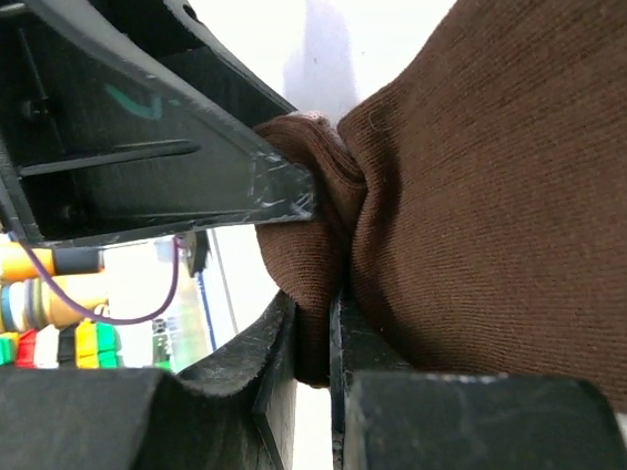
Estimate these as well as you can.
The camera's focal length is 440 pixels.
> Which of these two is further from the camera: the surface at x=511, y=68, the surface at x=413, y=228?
Of the surface at x=511, y=68 and the surface at x=413, y=228, the one farther from the camera is the surface at x=413, y=228.
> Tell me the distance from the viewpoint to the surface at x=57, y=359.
The distance from the camera to the surface at x=57, y=359 is 2.028 m.
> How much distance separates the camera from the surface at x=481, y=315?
The camera depth at the surface at x=481, y=315 is 0.094 m.
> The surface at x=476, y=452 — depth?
The depth of the surface at x=476, y=452 is 0.029 m.
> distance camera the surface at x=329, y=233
Measured from the camera, the surface at x=329, y=233 is 0.130 m away.
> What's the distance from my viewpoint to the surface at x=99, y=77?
Looking through the camera, the surface at x=99, y=77 is about 0.123 m away.
